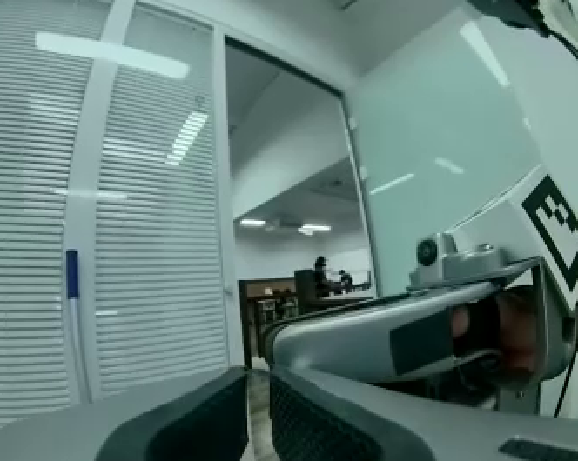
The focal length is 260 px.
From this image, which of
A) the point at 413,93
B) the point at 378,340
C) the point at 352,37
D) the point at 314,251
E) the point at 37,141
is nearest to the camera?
the point at 378,340

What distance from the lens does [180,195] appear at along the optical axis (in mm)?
831

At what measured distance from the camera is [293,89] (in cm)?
283.0

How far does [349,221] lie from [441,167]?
359.0cm

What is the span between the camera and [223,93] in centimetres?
103.4

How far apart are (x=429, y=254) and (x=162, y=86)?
1.072 meters

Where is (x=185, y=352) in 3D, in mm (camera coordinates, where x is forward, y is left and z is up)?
(728, 315, -382)

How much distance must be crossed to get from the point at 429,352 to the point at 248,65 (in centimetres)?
336.9

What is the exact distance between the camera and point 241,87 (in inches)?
121.86

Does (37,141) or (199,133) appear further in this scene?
(199,133)

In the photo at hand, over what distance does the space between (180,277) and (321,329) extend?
2.501ft

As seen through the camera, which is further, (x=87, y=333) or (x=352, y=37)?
(x=352, y=37)

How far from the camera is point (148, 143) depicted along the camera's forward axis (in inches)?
31.18

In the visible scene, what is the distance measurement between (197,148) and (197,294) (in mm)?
531

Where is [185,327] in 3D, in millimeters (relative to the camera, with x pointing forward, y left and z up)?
(748, 319, -307)

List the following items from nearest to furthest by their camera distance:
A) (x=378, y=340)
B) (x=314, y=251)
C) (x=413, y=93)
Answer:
(x=378, y=340) → (x=413, y=93) → (x=314, y=251)

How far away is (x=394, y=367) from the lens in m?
0.102

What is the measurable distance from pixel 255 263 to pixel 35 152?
13.816 feet

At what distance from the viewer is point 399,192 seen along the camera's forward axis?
1.412m

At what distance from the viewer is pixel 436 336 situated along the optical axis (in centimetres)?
10.4

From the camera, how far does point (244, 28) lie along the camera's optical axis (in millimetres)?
1202

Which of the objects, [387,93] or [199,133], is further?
[387,93]

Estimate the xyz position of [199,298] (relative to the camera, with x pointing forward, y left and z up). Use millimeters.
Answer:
(799, 287, -221)
